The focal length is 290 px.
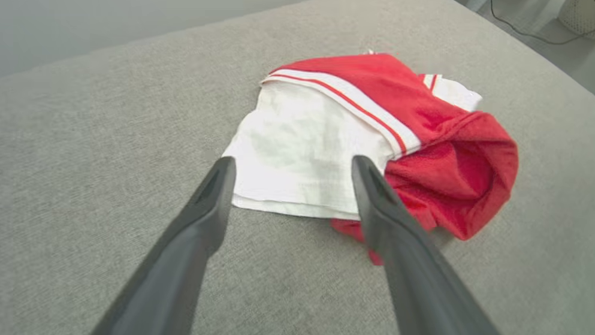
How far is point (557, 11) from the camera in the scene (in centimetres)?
185.9

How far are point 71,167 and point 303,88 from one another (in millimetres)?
177

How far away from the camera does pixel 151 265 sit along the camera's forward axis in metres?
0.064

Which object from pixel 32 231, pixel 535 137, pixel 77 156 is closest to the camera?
pixel 32 231

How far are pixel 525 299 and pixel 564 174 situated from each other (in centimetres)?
16.2

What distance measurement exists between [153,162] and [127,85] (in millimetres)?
94

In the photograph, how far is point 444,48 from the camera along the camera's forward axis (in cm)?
39.0

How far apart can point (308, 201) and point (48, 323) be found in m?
0.164

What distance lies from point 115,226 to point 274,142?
11.9 centimetres

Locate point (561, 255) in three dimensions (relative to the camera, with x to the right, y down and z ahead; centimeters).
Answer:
(22.6, 7.5, 25.8)

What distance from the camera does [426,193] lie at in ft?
0.664

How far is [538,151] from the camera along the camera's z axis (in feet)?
1.034

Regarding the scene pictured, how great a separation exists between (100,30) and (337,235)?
50.5 centimetres

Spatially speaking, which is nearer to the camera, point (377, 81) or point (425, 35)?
point (377, 81)

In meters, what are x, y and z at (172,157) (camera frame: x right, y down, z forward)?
(-0.095, -0.007, 0.217)

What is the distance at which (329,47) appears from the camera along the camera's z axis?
33.9 centimetres

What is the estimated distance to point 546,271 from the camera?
246 millimetres

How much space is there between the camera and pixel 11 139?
0.200 metres

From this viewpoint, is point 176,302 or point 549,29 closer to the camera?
point 176,302

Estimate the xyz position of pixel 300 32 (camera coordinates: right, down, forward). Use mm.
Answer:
(4, -168, 351)

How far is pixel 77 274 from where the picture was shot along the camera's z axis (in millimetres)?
165

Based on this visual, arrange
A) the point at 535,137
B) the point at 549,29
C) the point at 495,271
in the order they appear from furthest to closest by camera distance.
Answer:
the point at 549,29 > the point at 535,137 > the point at 495,271

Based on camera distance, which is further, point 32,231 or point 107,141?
point 107,141
